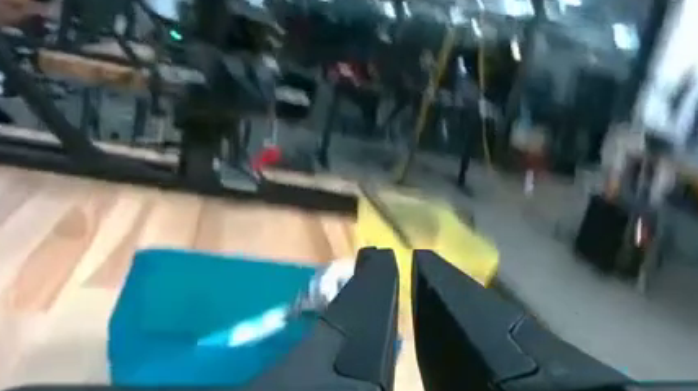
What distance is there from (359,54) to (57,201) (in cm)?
424.4

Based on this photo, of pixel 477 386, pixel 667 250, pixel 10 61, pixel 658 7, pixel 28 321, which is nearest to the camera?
pixel 477 386

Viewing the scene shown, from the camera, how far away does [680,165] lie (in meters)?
3.324

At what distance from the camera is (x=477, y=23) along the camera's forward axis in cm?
466.9

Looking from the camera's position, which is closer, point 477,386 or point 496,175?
point 477,386

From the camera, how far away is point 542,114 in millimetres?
4831

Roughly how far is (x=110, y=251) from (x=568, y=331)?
8.185 ft

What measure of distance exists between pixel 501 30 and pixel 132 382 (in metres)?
4.883

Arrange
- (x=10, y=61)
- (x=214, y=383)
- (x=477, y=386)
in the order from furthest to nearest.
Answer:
(x=10, y=61), (x=214, y=383), (x=477, y=386)

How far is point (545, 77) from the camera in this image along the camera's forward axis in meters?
4.758

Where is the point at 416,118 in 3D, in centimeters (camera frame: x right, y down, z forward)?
(62.1, -70.9, 482.7)

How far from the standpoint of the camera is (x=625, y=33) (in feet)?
15.088

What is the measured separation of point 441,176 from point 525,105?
40.03 inches

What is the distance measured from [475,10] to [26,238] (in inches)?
184.13

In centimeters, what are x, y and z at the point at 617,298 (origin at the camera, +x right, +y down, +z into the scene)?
(159.8, 61.5, 310.8)

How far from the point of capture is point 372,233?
26.23 inches

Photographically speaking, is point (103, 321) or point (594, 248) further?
point (594, 248)

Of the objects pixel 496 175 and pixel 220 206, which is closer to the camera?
pixel 220 206

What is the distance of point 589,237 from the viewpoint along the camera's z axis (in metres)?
3.695

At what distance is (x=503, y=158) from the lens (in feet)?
16.192

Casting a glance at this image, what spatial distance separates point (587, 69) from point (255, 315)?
4.971m

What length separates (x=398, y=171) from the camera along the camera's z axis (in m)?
4.664

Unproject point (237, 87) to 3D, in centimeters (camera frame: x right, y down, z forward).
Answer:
(-11.9, -11.7, 57.2)
